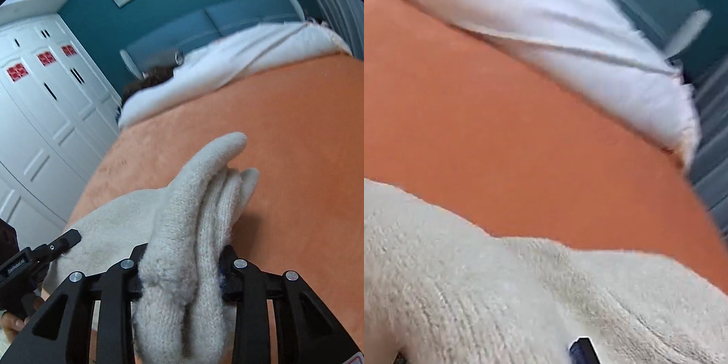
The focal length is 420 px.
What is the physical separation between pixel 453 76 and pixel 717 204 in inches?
63.77

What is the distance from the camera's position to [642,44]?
4.757 ft

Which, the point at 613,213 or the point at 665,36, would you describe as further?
the point at 665,36

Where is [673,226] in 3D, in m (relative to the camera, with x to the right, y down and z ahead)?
(0.306, 0.099, 0.971)

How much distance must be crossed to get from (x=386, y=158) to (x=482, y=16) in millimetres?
594

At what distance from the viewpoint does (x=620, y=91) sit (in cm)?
123.4

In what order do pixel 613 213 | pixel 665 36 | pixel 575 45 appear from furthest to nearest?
pixel 665 36 → pixel 575 45 → pixel 613 213

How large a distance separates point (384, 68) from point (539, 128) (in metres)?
0.312

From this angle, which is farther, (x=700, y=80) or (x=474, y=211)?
(x=700, y=80)

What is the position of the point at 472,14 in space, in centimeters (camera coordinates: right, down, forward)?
(-14.9, -36.6, 85.4)

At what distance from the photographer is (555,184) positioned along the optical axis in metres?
0.631

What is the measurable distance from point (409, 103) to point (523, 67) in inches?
20.71

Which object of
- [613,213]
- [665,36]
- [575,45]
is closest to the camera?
[613,213]

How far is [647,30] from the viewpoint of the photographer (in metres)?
1.977

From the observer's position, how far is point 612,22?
4.302ft

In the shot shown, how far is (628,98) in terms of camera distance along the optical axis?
1.267m

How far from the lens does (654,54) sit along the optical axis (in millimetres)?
1501

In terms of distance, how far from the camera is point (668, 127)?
145.3 cm

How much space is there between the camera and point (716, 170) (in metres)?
1.999

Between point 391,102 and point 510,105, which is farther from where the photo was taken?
point 510,105

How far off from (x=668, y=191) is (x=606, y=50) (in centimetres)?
43.7

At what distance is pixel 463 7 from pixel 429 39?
0.208 meters

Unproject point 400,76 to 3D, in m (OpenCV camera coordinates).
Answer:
(-0.185, -0.143, 0.519)
